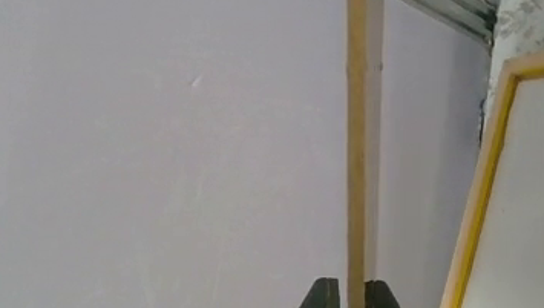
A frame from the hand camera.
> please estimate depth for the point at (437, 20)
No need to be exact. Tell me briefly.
Approximately 72cm.
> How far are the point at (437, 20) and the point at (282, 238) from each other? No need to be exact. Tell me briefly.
Roughly 31cm.
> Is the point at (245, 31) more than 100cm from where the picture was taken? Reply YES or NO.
NO
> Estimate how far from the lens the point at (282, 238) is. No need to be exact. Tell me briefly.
That's 59cm.
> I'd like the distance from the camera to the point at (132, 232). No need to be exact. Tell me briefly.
Close to 54cm.
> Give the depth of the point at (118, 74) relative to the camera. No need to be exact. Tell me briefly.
56cm or so.
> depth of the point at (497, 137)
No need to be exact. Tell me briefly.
Roughly 61cm from the viewpoint.
